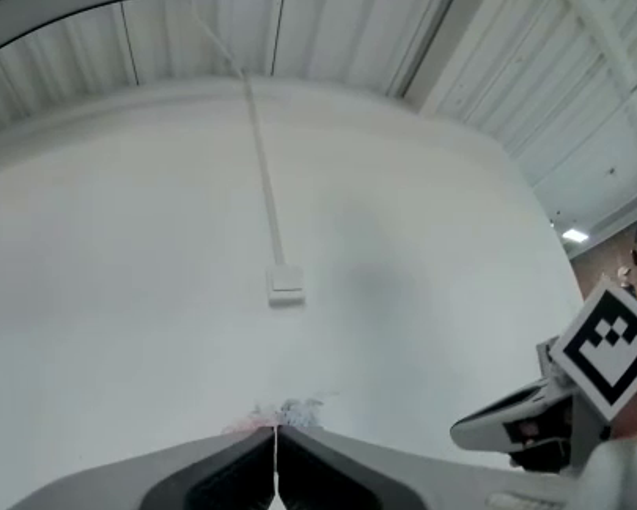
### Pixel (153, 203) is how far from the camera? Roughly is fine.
The depth is 60 cm.

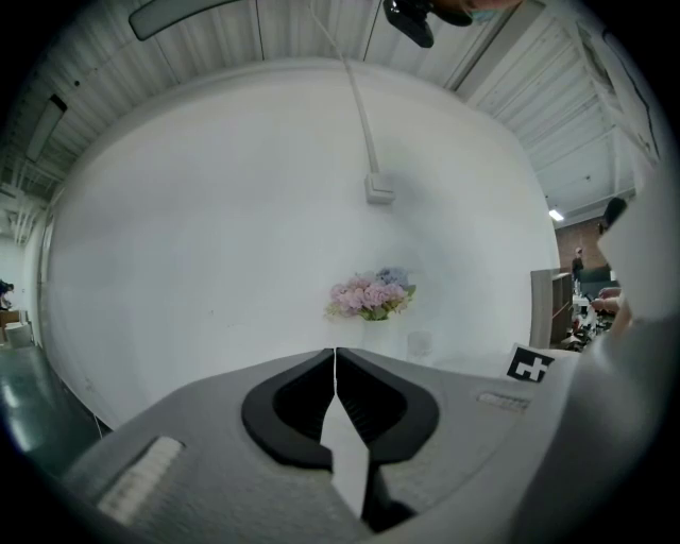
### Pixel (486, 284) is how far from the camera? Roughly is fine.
The depth is 52 cm.

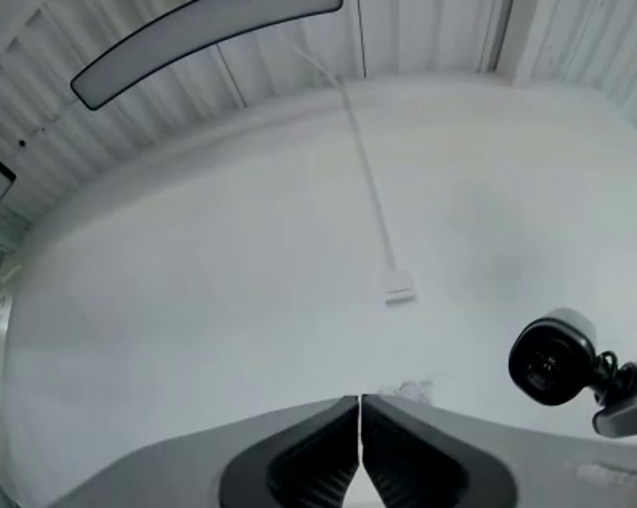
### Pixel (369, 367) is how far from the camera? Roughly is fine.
The depth is 58 cm.

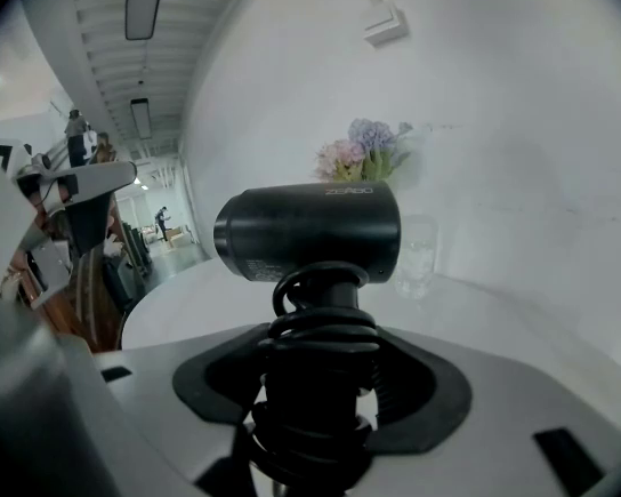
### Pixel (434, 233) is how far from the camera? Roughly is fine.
The depth is 30 cm.

